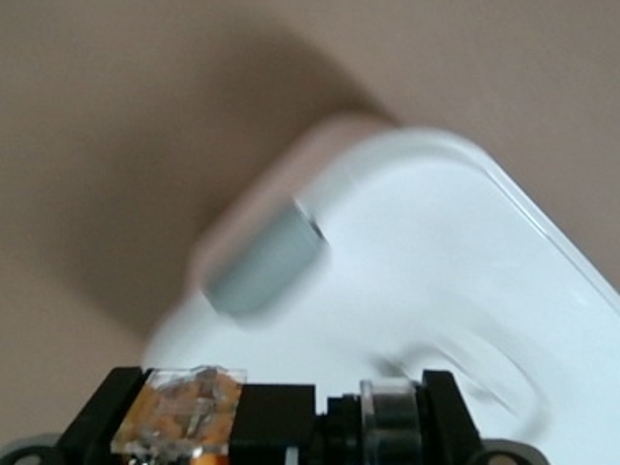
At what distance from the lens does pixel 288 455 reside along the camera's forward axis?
0.125m

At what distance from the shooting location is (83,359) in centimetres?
51.0

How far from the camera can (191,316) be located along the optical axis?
13.15 inches

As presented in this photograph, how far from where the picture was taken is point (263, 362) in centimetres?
34.8

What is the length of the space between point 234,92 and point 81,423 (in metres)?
0.335

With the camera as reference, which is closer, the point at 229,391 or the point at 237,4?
the point at 229,391

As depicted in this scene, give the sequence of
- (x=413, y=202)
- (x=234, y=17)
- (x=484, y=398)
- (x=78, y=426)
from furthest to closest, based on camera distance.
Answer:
(x=234, y=17) → (x=484, y=398) → (x=413, y=202) → (x=78, y=426)

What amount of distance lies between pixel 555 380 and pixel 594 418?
0.047 metres

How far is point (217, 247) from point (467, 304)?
172 millimetres

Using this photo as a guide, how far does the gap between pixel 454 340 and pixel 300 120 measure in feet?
0.621

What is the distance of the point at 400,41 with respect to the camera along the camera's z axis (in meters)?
0.441

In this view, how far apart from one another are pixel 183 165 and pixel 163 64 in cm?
7.3

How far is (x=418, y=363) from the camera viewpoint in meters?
0.369

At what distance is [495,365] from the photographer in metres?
0.380

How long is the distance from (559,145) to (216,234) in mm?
276

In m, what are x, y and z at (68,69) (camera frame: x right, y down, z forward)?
(-0.159, -0.108, 0.414)

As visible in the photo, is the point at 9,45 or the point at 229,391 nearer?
the point at 229,391

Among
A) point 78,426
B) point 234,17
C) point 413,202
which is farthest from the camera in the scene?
point 234,17

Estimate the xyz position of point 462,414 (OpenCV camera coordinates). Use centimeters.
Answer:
(3.2, 3.8, 13.6)

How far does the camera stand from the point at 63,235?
18.22 inches

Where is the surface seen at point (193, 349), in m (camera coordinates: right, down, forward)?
(-0.060, 0.059, 0.337)

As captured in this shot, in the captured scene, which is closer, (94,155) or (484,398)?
(484,398)

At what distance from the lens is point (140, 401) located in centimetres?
14.5
